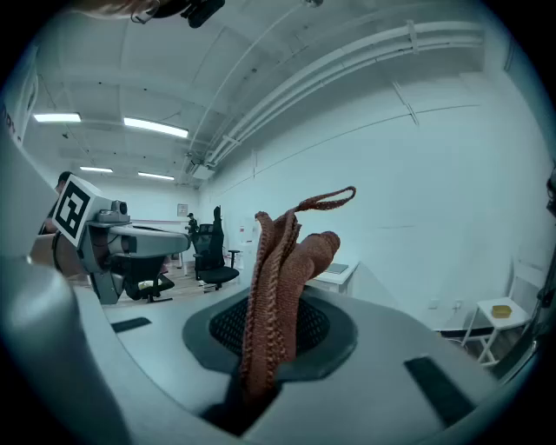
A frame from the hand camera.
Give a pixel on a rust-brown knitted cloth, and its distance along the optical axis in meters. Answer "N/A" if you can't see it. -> <275, 296>, 0.07 m
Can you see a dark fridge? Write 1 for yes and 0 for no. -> 0
